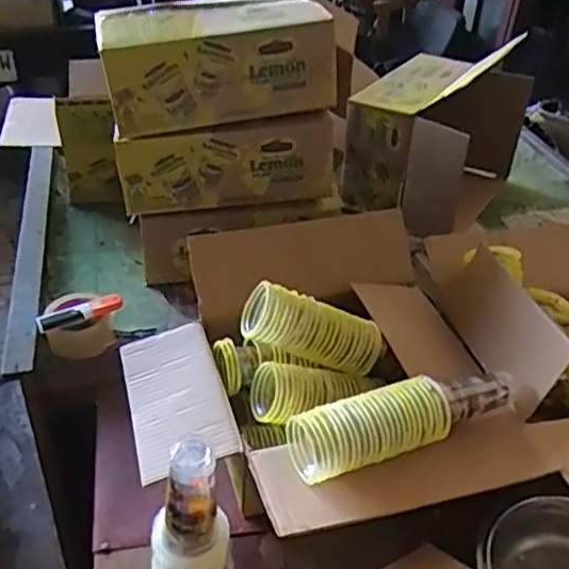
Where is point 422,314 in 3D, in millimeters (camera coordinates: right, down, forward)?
(204, 45, 981)

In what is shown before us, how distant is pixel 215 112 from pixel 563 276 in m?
0.595

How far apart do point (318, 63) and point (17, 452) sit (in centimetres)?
131.9

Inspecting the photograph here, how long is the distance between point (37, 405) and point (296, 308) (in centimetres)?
41.7

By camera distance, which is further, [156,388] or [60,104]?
[60,104]

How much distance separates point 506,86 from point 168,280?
29.20 inches

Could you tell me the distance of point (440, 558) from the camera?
703mm

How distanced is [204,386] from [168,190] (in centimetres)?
33.3

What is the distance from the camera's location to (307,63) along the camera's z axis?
96.6 centimetres

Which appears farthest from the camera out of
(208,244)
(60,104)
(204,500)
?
(60,104)

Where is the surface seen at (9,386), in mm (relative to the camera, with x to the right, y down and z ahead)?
(-791, 292, 1856)

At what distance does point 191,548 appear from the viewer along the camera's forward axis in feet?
2.040

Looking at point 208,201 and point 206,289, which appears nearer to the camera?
point 206,289

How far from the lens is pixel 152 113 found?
0.957 m

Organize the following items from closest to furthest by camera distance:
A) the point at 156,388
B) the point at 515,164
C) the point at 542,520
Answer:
the point at 542,520 < the point at 156,388 < the point at 515,164

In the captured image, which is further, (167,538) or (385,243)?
(385,243)

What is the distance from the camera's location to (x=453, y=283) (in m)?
0.967

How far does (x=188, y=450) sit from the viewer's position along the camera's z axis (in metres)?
0.589

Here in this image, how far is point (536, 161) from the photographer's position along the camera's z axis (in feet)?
5.051

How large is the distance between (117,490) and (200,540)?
26.1 cm

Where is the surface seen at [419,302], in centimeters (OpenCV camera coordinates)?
(19.9, 2.6, 97.7)

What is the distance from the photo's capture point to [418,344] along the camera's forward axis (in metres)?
0.986

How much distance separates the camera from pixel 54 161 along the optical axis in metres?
1.371
